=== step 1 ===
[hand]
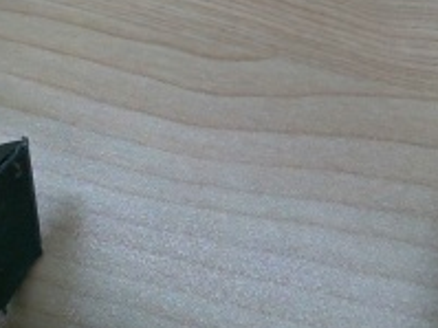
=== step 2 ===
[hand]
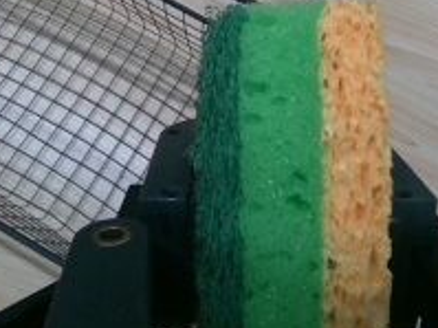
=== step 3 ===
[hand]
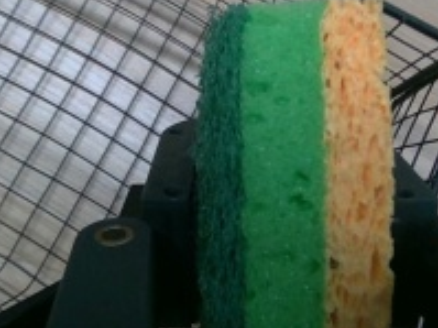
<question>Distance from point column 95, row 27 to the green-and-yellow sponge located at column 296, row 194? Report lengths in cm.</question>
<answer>approximately 16.8 cm</answer>
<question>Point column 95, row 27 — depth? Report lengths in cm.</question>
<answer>approximately 20.6 cm</answer>
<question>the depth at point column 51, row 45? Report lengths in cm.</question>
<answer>approximately 20.5 cm</answer>
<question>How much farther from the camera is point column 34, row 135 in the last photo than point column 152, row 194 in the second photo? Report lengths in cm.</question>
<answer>12.3 cm</answer>
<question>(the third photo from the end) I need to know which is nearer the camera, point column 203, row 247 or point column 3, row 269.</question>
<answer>point column 3, row 269</answer>
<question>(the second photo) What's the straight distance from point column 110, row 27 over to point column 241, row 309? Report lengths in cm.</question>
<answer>approximately 30.5 cm</answer>
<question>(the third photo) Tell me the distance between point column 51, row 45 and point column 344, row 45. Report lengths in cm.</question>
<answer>approximately 17.0 cm</answer>
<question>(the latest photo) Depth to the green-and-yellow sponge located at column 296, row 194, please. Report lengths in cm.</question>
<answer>approximately 6.4 cm</answer>
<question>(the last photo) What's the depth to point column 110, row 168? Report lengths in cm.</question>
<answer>approximately 20.0 cm</answer>
